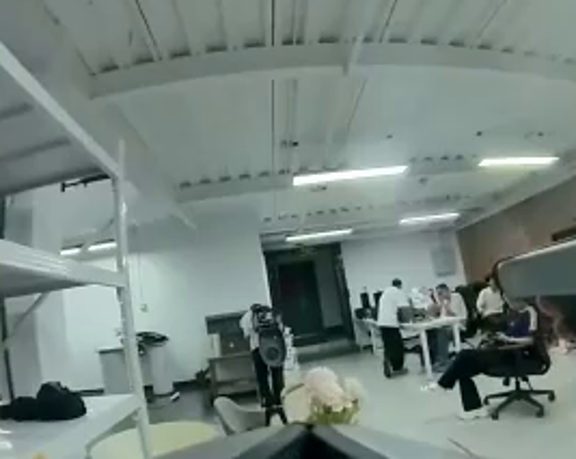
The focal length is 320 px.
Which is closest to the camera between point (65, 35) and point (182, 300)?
point (65, 35)
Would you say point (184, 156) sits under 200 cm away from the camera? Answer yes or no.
No.
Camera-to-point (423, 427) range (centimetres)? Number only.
241
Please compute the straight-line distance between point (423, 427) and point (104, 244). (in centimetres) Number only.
483
